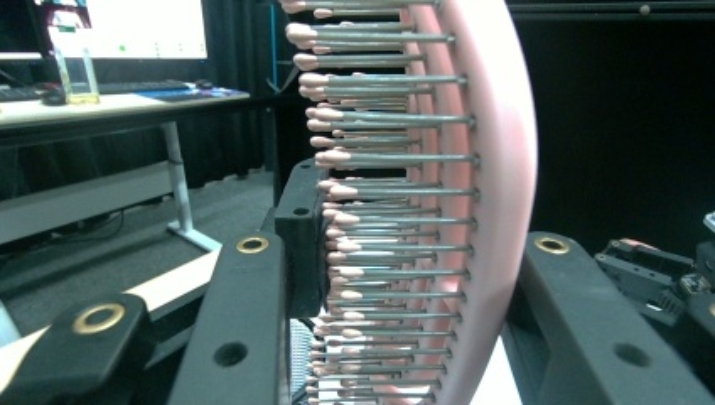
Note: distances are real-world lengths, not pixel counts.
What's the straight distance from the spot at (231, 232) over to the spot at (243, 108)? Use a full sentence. The estimated distance from the spot at (243, 108) to the spot at (231, 232) is 0.83 m.
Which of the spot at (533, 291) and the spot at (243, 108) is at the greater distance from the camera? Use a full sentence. Of the pair the spot at (533, 291) and the spot at (243, 108), the one farther out is the spot at (243, 108).
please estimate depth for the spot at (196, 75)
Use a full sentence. From the viewpoint of this photo, the spot at (196, 75) is 1.76 m away.
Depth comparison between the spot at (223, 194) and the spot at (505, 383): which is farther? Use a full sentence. Between the spot at (505, 383) and the spot at (223, 194), the one that lies farther from the camera is the spot at (223, 194).
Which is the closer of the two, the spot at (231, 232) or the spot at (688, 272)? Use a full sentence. Of the two, the spot at (231, 232) and the spot at (688, 272), the one nearest the camera is the spot at (688, 272).
